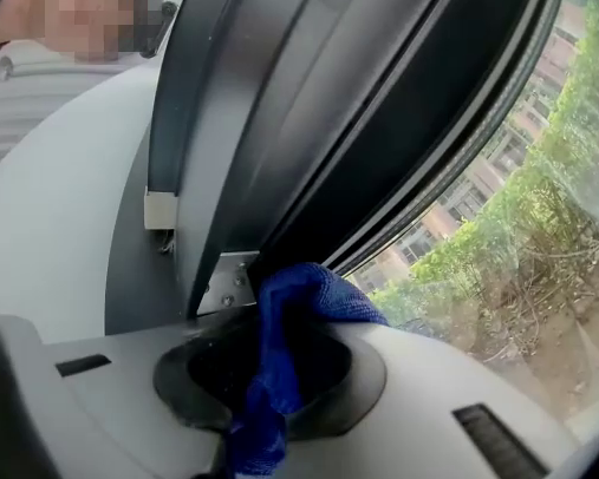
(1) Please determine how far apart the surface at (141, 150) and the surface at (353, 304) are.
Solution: 0.27 m
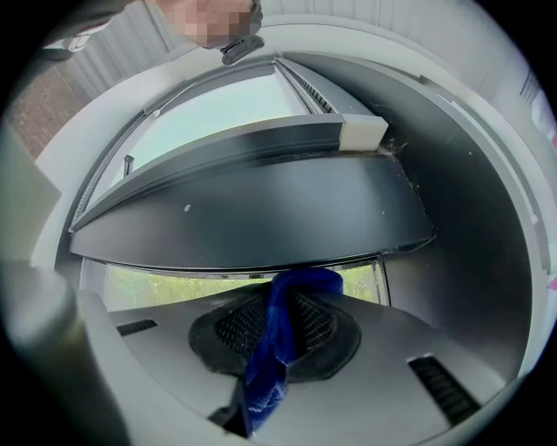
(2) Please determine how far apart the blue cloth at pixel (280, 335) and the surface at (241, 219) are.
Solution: 0.10 m
